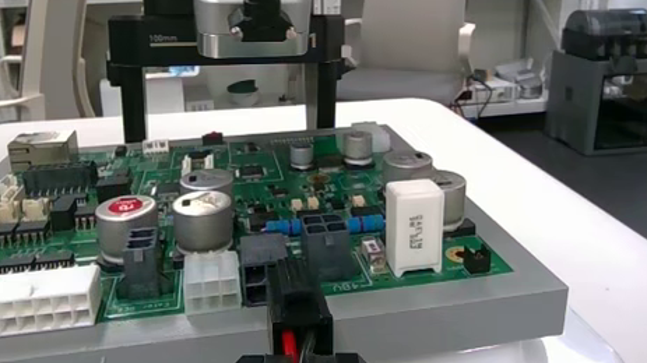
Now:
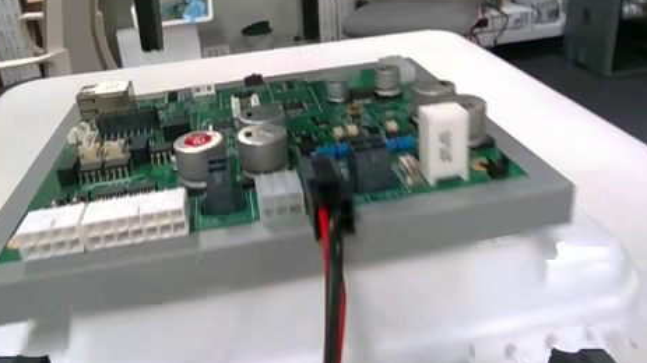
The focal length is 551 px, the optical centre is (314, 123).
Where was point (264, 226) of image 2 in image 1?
[189, 320]
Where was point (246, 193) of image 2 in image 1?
[176, 274]
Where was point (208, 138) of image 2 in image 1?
[138, 205]
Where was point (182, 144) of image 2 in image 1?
[106, 210]
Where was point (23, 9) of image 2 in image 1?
[7, 51]
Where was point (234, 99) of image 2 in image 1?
[186, 159]
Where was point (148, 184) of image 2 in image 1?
[63, 256]
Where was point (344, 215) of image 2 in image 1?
[287, 313]
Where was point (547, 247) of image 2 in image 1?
[532, 358]
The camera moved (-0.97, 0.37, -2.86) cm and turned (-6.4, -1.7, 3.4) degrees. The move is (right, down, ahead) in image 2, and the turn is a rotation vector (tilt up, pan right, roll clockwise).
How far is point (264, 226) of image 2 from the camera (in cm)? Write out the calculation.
In image 1: (189, 320)
Lens distortion: small
Corrected for the turn = (189, 320) rotated by (6.4, 1.7, -3.4) degrees = (220, 258)
Parallax in x = 220 - 264 = -44 px
Pixels from centre = 220 - 314 = -94 px
Depth = (focal length * move right - pixels from centre * move ahead) / parallax = (551 * (-0.97) - (-94) * (-2.86)) / (-44) = (-534.47 - 268.84) / (-44) = -803.31 / (-44) = 18.3 cm
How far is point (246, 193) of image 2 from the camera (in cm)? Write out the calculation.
In image 1: (176, 274)
Lens distortion: small
Corrected for the turn = (176, 274) rotated by (6.4, 1.7, -3.4) degrees = (203, 216)
Parallax in x = 203 - 246 = -43 px
Pixels from centre = 203 - 314 = -111 px
Depth = (focal length * move right - pixels from centre * move ahead) / parallax = (551 * (-0.97) - (-111) * (-2.86)) / (-43) = (-534.47 - 317.46) / (-43) = -851.93 / (-43) = 19.8 cm
